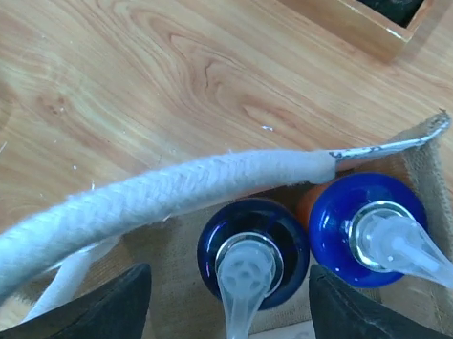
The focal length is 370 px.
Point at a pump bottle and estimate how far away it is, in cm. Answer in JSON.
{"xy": [252, 251], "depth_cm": 14.4}
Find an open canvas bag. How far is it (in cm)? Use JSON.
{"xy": [441, 203], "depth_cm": 14.9}
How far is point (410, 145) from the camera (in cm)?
15.0
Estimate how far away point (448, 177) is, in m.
0.299
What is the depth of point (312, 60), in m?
0.301
